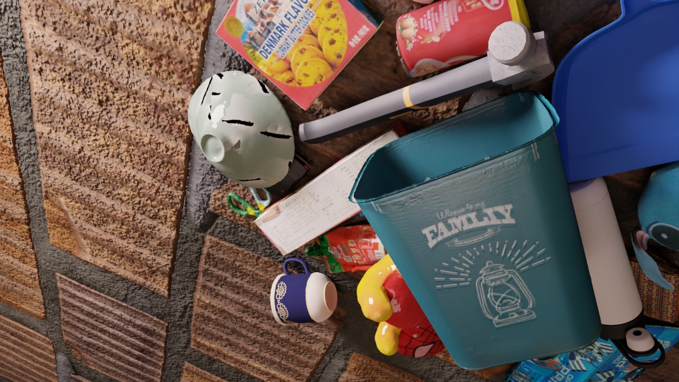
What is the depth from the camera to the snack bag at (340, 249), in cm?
75.4
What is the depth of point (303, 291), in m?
0.77
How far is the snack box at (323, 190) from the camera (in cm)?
68.4
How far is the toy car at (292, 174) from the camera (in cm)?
70.4
